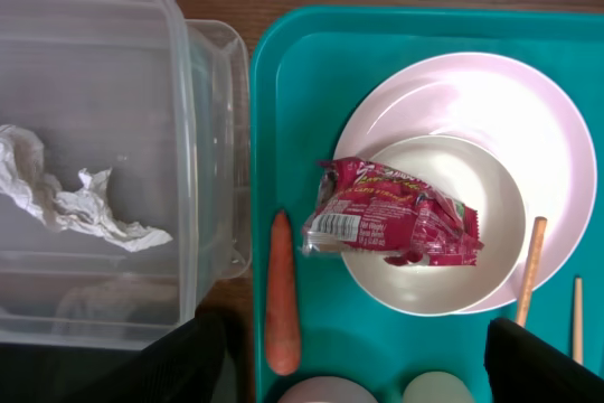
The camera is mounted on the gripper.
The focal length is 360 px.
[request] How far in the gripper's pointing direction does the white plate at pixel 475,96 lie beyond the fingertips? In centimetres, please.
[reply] 19.3 cm or so.
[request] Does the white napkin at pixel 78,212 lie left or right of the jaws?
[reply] Left for the white napkin at pixel 78,212.
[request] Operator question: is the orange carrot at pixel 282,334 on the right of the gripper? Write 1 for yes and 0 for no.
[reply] 0
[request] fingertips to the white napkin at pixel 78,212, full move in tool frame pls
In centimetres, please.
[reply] The gripper should go 20.6 cm to the left, 5.2 cm down and 16.6 cm forward.
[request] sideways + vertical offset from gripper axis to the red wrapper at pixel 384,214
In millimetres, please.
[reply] The alignment correction needed for the red wrapper at pixel 384,214 in the tool frame is 18 mm to the right and 34 mm down.
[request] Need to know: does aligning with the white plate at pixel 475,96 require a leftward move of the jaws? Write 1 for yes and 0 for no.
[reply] 0
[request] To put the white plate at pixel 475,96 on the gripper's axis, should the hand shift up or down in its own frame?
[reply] In the gripper's own frame, pointing straight at the white plate at pixel 475,96 requires the gripper to move up.
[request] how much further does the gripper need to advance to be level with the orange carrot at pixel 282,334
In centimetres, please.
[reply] Looks like 13.4 cm.
